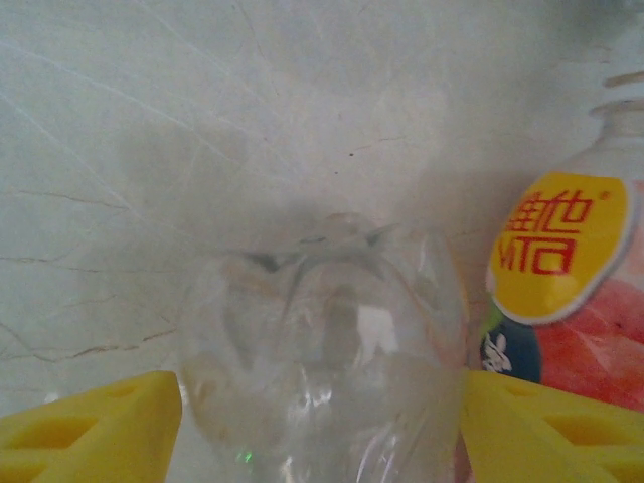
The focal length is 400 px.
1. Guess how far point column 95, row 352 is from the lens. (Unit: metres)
The estimated depth of point column 95, row 352 from the camera is 0.11 metres.
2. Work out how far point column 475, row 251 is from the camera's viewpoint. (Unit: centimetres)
Point column 475, row 251 appears at a camera distance of 14 centimetres.
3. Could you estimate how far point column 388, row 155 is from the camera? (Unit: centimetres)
From the viewpoint of this photo, point column 388, row 155 is 12 centimetres away.
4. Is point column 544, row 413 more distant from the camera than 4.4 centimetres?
yes
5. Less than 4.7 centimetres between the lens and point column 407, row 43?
no
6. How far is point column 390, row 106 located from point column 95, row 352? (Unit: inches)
Measured point to point, point column 390, row 106 and point column 95, row 352 are 4 inches apart.
